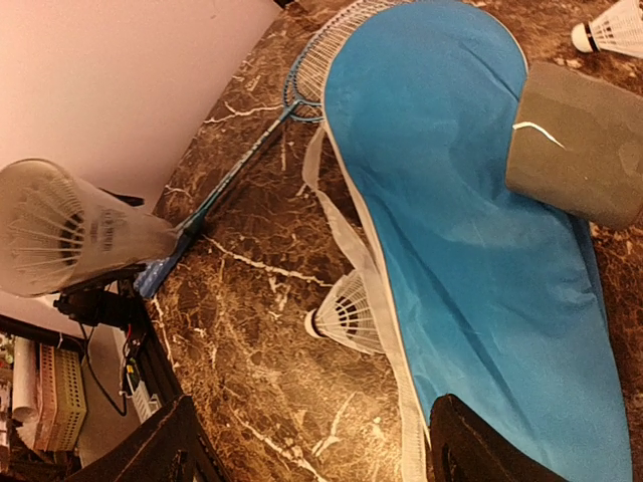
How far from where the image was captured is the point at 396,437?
226 millimetres

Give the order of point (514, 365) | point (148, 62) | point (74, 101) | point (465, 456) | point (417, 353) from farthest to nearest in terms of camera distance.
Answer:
1. point (148, 62)
2. point (74, 101)
3. point (417, 353)
4. point (514, 365)
5. point (465, 456)

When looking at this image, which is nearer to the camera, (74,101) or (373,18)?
(373,18)

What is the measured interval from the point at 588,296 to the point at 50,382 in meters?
0.95

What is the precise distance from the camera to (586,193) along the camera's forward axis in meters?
0.15

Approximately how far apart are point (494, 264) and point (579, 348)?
3.14 inches

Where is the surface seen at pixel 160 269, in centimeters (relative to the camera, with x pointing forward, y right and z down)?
(52.5, -24.9, 4.5)

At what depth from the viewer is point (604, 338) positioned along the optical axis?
14.1 cm

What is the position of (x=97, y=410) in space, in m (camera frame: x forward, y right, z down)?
(0.586, -0.466, 0.365)

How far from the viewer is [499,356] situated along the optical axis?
17.9cm

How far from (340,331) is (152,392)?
15.00 inches

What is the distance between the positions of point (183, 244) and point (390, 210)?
357 mm

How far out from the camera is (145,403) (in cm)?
46.0

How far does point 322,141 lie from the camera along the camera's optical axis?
385 mm

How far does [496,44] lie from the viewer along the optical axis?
254 mm

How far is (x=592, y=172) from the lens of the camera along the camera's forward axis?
138mm

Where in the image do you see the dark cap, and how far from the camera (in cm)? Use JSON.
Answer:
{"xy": [578, 141], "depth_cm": 13.9}

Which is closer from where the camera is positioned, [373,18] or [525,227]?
[525,227]
